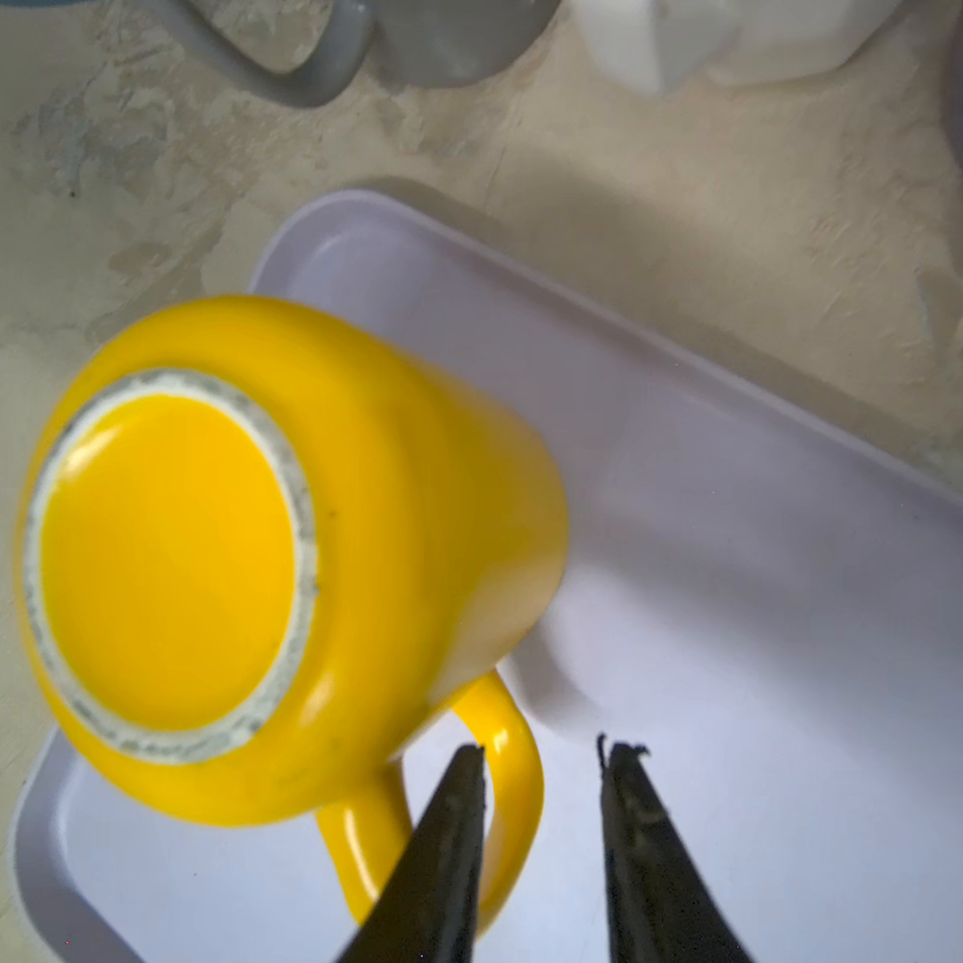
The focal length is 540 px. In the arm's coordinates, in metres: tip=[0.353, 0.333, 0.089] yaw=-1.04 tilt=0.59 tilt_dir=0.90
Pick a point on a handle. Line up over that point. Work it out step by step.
Handle: at (363, 824)
Spot straight below the gripper: (593, 676)
Offset right in the picture ≈ -0.026 m
Offset up in the picture ≈ -0.002 m
Picture right, in the arm's axes = (cos(yaw), sin(yaw)) = (cos(-1.04), sin(-1.04)) = (0.506, -0.862)
Picture up, in the arm's axes = (-sin(yaw), cos(yaw)) = (0.862, 0.506)
Move = offset right × picture right + offset up × picture up = -0.026 × (0.506, -0.862) + (-0.002) × (0.862, 0.506) = (-0.015, 0.021) m
Goal = tip + move = (0.353, 0.333) + (-0.015, 0.021) = (0.338, 0.354) m
Distance to move = √((-0.015)² + 0.021²) = 0.026 m
Lined up to begin with (within 0.02 m)? 0.026 ≥ 0.02, so no
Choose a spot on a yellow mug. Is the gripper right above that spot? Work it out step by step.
Yellow mug: at (293, 523)
Spot straight below the gripper: (593, 676)
Offset right in the picture ≈ -0.024 m
Offset up in the picture ≈ 0.042 m
Picture right, in the arm's axes = (cos(yaw), sin(yaw)) = (cos(-1.04), sin(-1.04)) = (0.506, -0.862)
Picture up, in the arm's axes = (-sin(yaw), cos(yaw)) = (0.862, 0.506)
Move = offset right × picture right + offset up × picture up = -0.024 × (0.506, -0.862) + 0.042 × (0.862, 0.506) = (0.024, 0.042) m
Goal = tip + move = (0.353, 0.333) + (0.024, 0.042) = (0.377, 0.375) m
Distance to move = √(0.024² + 0.042²) = 0.048 m
Lined up (within 0.02 m)? 0.048 ≥ 0.02, so no
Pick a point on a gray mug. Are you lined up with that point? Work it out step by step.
Gray mug: at (437, 42)
Spot straight below the gripper: (593, 676)
Offset right in the picture ≈ -0.040 m
Offset up in the picture ≈ 0.174 m
Picture right, in the arm's axes = (cos(yaw), sin(yaw)) = (cos(-1.04), sin(-1.04)) = (0.506, -0.862)
Picture up, in the arm's axes = (-sin(yaw), cos(yaw)) = (0.862, 0.506)
Move = offset right × picture right + offset up × picture up = -0.040 × (0.506, -0.862) + 0.174 × (0.862, 0.506) = (0.130, 0.123) m
Goal = tip + move = (0.353, 0.333) + (0.130, 0.123) = (0.483, 0.456) m
Distance to move = √(0.130² + 0.123²) = 0.179 m
Lined up (within 0.02 m)? 0.179 ≥ 0.02, so no
